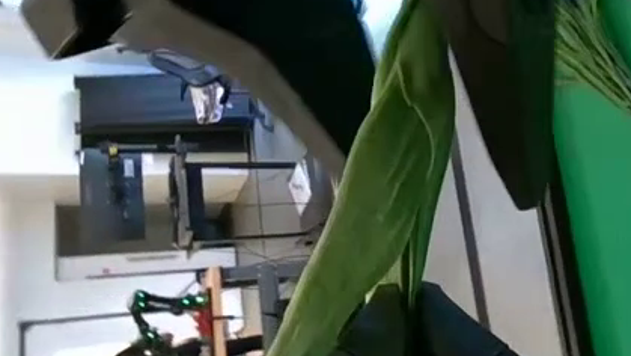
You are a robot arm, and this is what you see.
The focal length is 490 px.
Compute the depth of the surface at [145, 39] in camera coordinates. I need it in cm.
Approx. 11.7 centimeters.

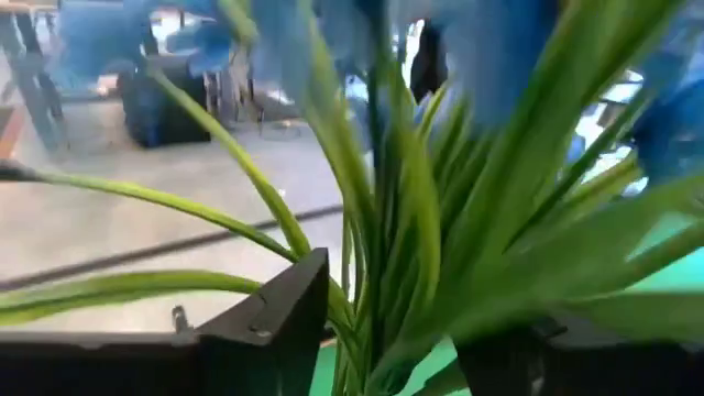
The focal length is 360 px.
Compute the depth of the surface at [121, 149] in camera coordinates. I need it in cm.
Approx. 234.2 centimeters.

